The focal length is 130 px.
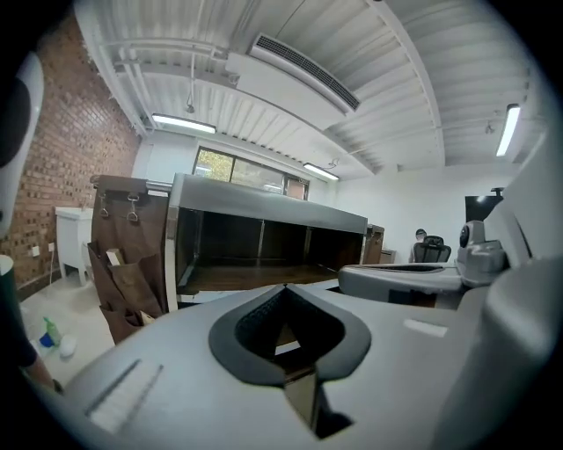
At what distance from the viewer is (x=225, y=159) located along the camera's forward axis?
9.726ft

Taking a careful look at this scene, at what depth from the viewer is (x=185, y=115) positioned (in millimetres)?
1871

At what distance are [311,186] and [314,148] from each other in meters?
1.522

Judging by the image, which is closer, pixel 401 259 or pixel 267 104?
pixel 267 104

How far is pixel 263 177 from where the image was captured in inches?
140.59

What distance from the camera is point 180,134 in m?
2.225

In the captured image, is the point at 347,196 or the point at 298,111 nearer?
the point at 298,111

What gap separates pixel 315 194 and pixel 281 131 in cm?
237.3

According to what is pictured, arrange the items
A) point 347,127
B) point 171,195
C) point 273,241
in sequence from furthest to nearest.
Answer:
point 347,127 > point 273,241 > point 171,195

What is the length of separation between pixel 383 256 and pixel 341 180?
263.5 cm

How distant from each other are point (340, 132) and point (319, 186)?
2235mm

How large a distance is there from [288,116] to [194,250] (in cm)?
223.3

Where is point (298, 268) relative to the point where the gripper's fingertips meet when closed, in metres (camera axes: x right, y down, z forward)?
(0.082, 0.197, 0.591)

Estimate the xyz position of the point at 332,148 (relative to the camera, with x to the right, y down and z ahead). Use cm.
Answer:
(114.1, -171.5, 269.7)

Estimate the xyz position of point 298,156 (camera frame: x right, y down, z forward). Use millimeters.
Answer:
(453, -1838, 3395)

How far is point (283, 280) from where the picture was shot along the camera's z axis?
504mm

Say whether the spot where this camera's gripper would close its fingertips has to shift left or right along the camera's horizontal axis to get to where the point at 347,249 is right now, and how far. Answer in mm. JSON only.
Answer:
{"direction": "right", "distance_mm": 338}

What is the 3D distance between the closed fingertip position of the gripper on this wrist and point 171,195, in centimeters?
31.3

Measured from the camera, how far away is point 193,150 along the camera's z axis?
7.999 ft

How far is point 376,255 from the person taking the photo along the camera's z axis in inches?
27.55

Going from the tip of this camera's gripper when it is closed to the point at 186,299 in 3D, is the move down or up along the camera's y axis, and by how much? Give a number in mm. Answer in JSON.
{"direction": "down", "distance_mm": 149}

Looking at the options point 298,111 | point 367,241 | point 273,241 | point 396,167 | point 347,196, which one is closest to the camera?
point 367,241

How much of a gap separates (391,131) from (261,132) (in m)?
2.584

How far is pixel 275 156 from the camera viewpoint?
11.071 feet

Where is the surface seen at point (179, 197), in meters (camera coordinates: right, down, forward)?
(-0.231, -0.058, 0.255)

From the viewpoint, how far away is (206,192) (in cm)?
28.0

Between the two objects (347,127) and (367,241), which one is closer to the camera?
(367,241)
